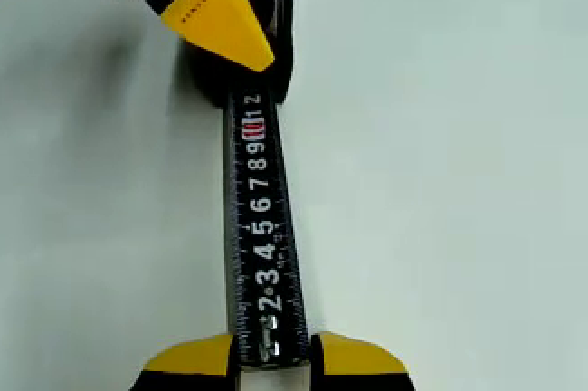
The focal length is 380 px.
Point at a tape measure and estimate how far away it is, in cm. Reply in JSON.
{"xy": [266, 303], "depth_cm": 11.3}
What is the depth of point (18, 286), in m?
0.136
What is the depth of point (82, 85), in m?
0.216
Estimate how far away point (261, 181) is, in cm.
14.1
